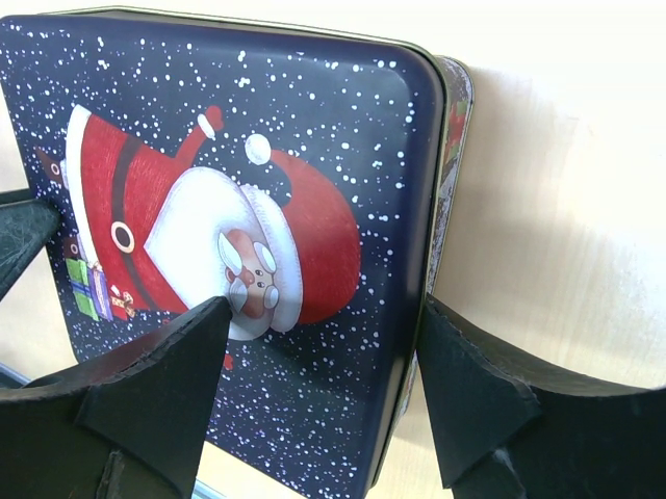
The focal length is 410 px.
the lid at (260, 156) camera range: 12.0 centimetres
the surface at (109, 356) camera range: 9.2 centimetres
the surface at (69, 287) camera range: 19.3 centimetres
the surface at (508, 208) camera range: 15.2 centimetres
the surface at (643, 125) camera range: 12.6 centimetres
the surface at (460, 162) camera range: 15.2 centimetres
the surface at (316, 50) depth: 10.4 centimetres
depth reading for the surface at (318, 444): 15.3 centimetres
